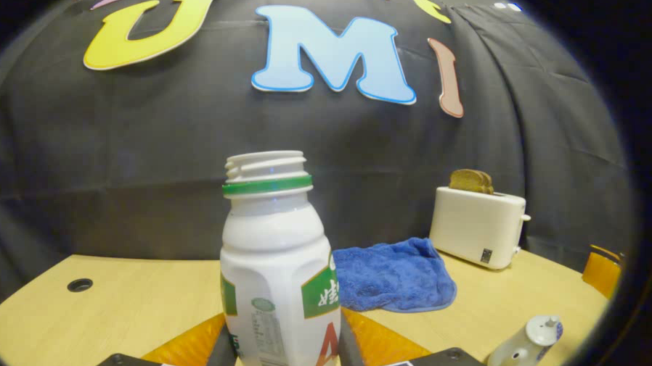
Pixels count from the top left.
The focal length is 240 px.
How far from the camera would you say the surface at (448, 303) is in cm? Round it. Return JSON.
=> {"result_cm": 27}
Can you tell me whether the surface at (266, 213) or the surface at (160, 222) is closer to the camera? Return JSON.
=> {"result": "surface at (266, 213)"}
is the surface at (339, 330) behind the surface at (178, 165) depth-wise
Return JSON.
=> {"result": false}
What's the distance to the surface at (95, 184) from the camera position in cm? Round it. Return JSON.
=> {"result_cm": 27}
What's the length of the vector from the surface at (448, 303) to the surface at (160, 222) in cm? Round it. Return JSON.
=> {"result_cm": 51}
